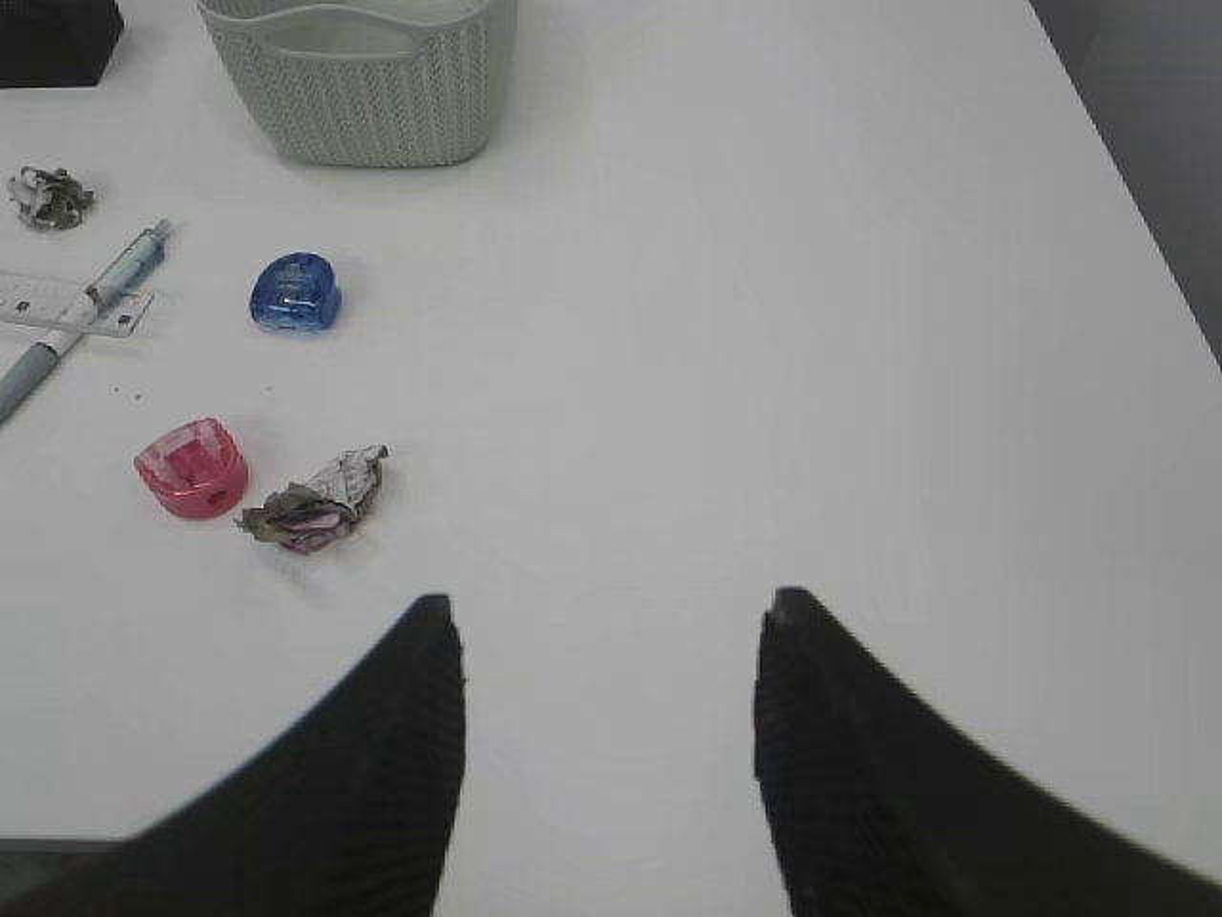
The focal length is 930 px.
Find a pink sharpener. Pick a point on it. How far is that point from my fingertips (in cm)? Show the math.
Where the fingertips would meet: pixel (605, 618), depth ~ 12.1 cm
Pink sharpener: pixel (193, 470), depth ~ 38.4 cm
Forward = object depth - fingertip depth = 38.4 - 12.1 = 26.3 cm
Right of the fingertips ~ -17.0 cm
Down from the fingertips ~ -0.6 cm
Distance = sqrt(forward**2 + right**2 + down**2) = sqrt(26.3**2 + (-17.0)**2 + (-0.6)**2) = 31.3 cm
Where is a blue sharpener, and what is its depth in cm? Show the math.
Location: (294, 291)
Edges: (252, 292), (338, 292)
Size in the image = 338 - 252 = 86 px
True size ~ 3.9 cm
Distance = focal length * true size / size in the image = 930 * 3.9 / 86 = 42.2 cm
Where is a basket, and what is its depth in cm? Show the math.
Location: (363, 86)
Edges: (233, 84), (503, 84)
Size in the image = 503 - 233 = 270 px
True size ~ 13.6 cm
Distance = focal length * true size / size in the image = 930 * 13.6 / 270 = 46.8 cm
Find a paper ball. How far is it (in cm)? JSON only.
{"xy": [316, 507], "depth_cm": 36.8}
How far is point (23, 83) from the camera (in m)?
0.567
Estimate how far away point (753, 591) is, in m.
0.377
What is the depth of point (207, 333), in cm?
45.2
